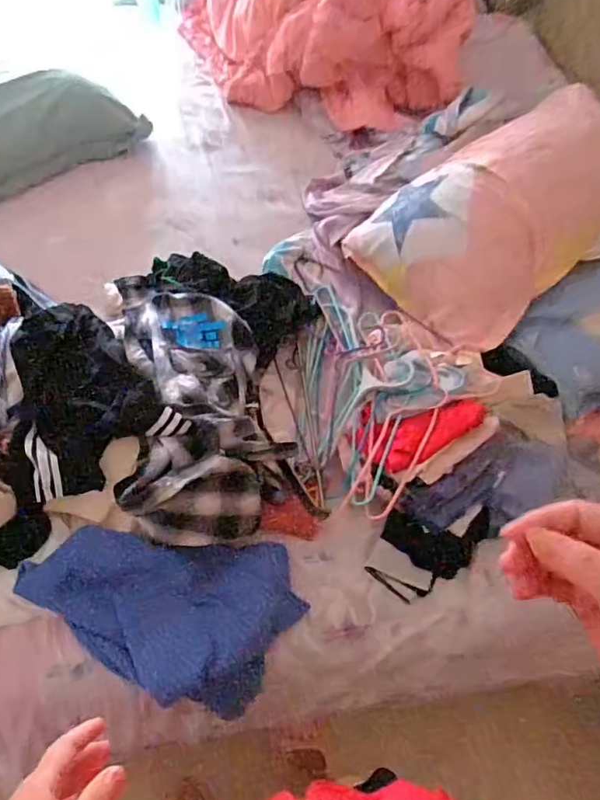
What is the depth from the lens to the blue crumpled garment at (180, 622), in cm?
91.0
